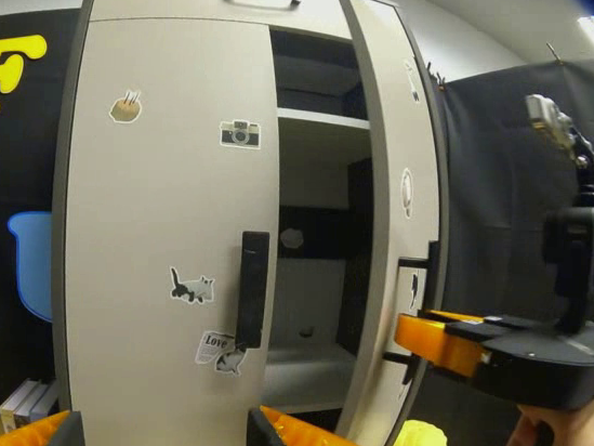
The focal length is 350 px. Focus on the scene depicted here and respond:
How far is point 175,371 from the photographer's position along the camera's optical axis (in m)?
0.371

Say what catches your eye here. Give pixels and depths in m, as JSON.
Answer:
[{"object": "dark vertical handle", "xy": [251, 289], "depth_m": 0.369}]

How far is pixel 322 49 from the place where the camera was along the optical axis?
0.517 meters

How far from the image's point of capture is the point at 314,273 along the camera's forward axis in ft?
2.469

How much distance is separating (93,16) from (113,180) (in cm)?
29.4

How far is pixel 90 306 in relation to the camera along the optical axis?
0.337 meters

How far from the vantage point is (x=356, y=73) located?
61.1 centimetres

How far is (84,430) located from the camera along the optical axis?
1.071ft

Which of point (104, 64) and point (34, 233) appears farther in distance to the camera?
point (34, 233)

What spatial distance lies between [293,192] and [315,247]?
141mm

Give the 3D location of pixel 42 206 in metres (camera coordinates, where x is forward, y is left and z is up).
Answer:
(0.632, 0.568, 0.057)

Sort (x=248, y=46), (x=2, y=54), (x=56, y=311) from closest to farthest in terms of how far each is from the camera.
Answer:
1. (x=56, y=311)
2. (x=248, y=46)
3. (x=2, y=54)

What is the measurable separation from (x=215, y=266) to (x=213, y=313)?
6.4 cm

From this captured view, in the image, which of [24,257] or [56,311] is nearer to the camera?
[56,311]

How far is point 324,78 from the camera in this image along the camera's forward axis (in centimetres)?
65.1

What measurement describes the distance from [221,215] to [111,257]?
0.455 feet

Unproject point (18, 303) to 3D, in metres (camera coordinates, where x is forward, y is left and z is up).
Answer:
(0.595, 0.638, -0.214)

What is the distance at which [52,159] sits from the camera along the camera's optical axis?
2.108ft
